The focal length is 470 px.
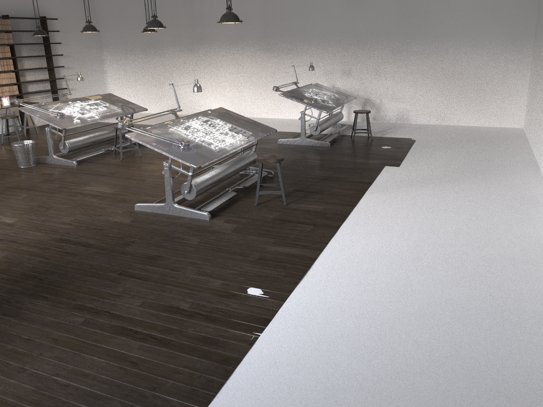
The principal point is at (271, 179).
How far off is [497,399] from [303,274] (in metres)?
1.67

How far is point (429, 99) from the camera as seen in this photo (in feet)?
32.1

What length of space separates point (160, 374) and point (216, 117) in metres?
4.04

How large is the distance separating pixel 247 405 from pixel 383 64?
8.71 metres

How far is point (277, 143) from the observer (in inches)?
335

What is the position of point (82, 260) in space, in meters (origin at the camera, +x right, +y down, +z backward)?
(-1.65, 0.72, -4.12)

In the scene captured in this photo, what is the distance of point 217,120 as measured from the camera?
242 inches

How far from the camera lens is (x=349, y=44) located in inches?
399

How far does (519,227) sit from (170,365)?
3.56m

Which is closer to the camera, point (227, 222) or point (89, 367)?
point (89, 367)

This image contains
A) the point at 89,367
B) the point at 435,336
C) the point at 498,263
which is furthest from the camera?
the point at 498,263

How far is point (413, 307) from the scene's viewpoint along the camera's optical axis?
327 cm

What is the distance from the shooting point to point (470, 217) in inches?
190

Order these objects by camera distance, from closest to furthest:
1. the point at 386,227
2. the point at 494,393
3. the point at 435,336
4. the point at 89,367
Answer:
the point at 494,393
the point at 89,367
the point at 435,336
the point at 386,227

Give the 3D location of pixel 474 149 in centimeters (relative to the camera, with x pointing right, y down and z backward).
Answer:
(333, -49, -768)

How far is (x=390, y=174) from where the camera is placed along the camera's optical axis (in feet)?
21.1

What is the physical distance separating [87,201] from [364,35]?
685cm

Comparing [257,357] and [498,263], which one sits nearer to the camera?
[257,357]

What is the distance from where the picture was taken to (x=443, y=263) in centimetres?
388

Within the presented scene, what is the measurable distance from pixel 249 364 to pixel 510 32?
339 inches

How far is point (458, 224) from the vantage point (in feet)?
15.3

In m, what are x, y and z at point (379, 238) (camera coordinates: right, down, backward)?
(1.01, 0.56, -4.41)

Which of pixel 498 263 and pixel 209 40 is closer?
pixel 498 263
